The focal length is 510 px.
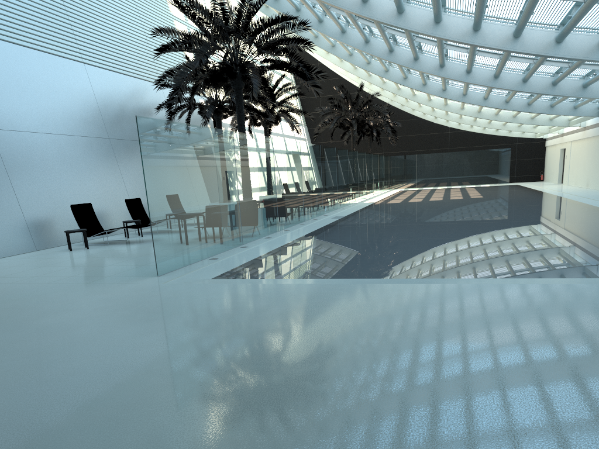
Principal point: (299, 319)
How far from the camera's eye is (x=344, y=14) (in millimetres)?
15909

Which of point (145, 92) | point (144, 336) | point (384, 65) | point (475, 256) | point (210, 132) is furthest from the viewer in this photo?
point (384, 65)

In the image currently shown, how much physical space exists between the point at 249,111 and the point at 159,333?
1724 cm

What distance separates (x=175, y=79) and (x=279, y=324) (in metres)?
10.7

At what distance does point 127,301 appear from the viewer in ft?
23.4

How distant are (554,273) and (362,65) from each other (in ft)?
67.1

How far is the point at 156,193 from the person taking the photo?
28.9ft

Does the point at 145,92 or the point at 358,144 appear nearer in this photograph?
the point at 145,92

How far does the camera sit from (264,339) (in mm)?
5117

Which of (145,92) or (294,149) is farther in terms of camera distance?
(145,92)

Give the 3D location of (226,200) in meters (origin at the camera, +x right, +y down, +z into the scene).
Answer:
(-1.65, -2.69, 11.58)

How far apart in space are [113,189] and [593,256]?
14891 mm

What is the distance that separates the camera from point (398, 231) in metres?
13.7

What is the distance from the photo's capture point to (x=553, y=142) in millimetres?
36388

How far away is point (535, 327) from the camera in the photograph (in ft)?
16.4

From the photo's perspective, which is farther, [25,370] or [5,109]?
[5,109]

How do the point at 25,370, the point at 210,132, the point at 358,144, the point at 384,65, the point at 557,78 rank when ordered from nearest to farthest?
the point at 25,370, the point at 210,132, the point at 557,78, the point at 384,65, the point at 358,144

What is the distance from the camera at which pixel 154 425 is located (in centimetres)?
343

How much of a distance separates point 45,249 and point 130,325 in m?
9.83

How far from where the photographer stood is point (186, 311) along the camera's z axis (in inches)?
253

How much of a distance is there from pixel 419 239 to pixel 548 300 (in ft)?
20.7

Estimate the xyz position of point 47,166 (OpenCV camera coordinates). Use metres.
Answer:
(-7.37, -4.48, 14.92)

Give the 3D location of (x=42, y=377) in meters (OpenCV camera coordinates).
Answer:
(-2.23, 0.51, 4.43)
